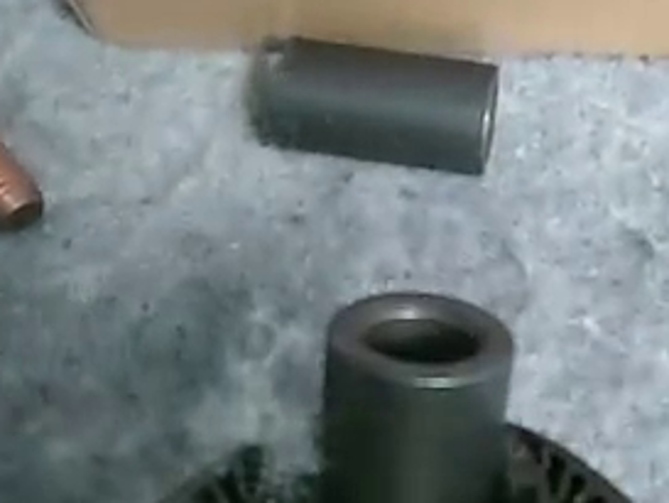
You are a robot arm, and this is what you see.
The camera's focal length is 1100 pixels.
Which of these is closer to the viewer: the dark sleeve at <415, 391> or the spare sleeve at <378, 104>? Answer in a sentence. Checking the dark sleeve at <415, 391> against the spare sleeve at <378, 104>, the one with less depth is the dark sleeve.
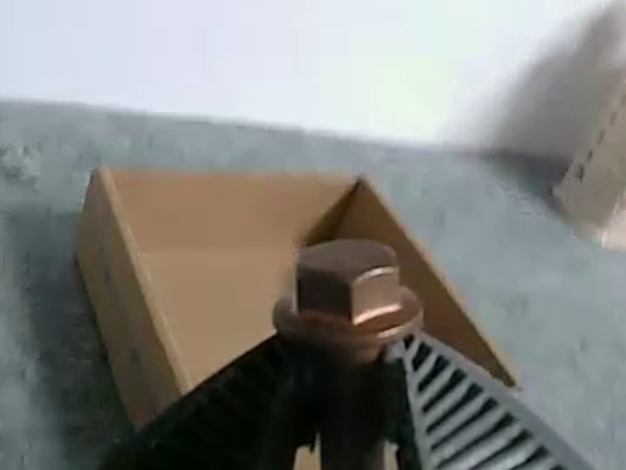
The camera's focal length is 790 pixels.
Which of these is closer to the viewer: pixel <263, 2> or the long copper-coloured hex-head bolt at <346, 304>? Answer in a sentence. Checking pixel <263, 2> against the long copper-coloured hex-head bolt at <346, 304>, the one with less depth is the long copper-coloured hex-head bolt at <346, 304>.
